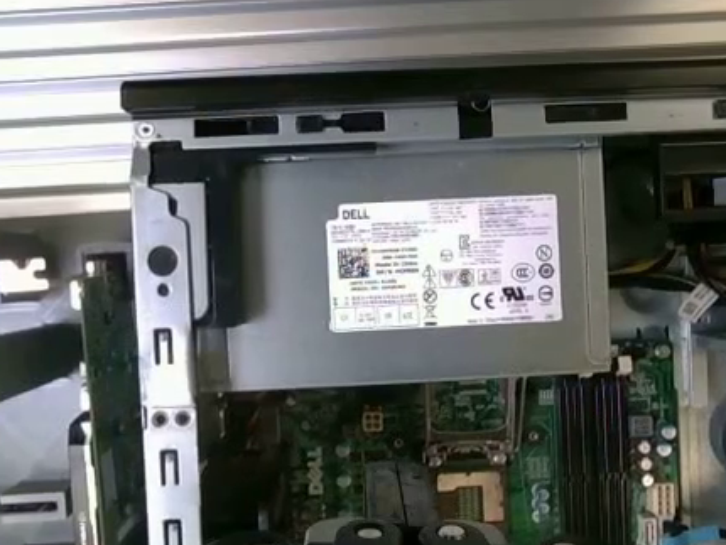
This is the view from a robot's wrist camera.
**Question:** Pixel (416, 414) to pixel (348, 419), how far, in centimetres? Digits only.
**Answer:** 3.7

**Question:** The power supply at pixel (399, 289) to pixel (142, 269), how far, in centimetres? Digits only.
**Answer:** 8.3

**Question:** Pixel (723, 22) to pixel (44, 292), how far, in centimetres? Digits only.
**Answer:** 41.2

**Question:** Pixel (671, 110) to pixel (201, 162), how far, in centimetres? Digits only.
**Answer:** 15.2

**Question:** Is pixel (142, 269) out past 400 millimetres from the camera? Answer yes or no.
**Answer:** no

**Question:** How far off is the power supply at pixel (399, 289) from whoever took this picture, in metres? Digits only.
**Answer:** 0.223

